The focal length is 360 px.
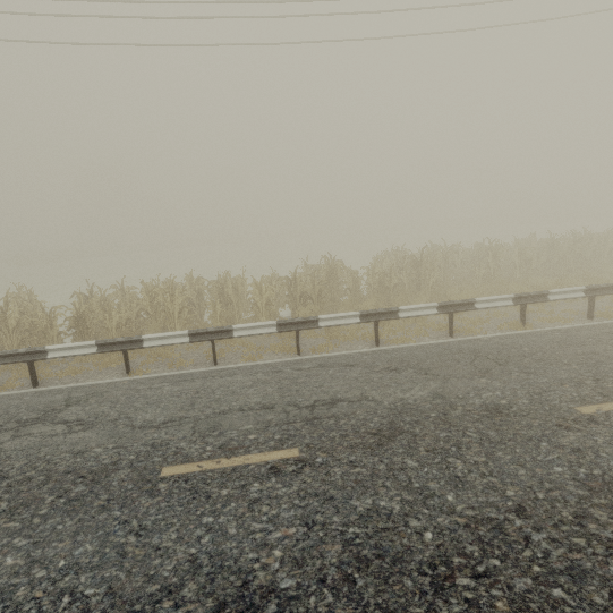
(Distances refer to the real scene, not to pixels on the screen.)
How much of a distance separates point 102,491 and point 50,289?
30247mm

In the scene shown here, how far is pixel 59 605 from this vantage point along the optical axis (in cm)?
306

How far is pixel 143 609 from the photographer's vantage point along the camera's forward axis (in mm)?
3024

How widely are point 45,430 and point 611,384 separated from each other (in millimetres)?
9209

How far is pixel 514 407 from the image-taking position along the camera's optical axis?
224 inches

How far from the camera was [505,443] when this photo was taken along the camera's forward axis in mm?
4856

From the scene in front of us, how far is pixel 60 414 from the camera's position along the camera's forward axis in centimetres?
630

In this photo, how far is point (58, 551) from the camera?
3.56 meters

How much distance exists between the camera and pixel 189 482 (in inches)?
174

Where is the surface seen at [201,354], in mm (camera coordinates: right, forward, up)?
(-2826, 9580, -1258)

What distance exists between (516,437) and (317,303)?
7.55 metres

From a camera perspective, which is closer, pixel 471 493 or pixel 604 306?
pixel 471 493

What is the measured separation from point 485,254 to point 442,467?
14.1 metres

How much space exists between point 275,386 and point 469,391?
3353 mm

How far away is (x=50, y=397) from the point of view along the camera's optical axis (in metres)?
7.09

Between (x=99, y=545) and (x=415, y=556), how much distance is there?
9.97 feet

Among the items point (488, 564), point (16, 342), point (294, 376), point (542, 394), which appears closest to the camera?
point (488, 564)

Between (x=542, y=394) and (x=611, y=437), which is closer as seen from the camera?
(x=611, y=437)

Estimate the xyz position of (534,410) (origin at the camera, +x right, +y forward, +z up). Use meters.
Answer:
(3.32, 5.56, -1.52)

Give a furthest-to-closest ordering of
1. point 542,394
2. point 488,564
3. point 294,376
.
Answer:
point 294,376, point 542,394, point 488,564

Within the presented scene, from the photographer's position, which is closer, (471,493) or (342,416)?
(471,493)
